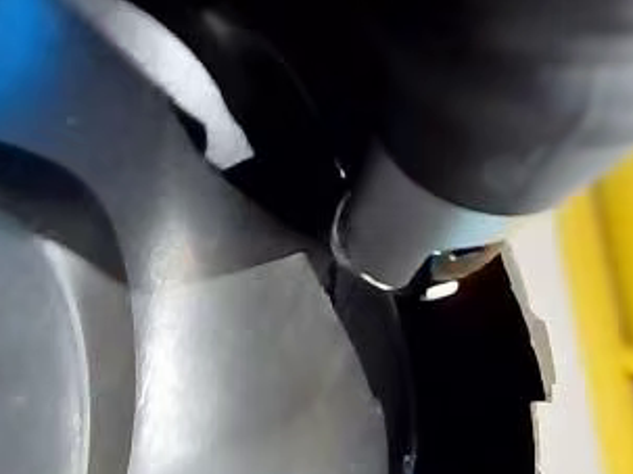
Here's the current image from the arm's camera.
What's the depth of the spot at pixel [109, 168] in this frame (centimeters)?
11.0 cm or so.
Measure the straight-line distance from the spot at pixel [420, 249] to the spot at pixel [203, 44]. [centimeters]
The distance is about 5.0 cm.
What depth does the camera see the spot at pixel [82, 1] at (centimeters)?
The camera is 9.7 cm from the spot at pixel [82, 1].
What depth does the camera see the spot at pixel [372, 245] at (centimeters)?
9.5 cm from the camera.
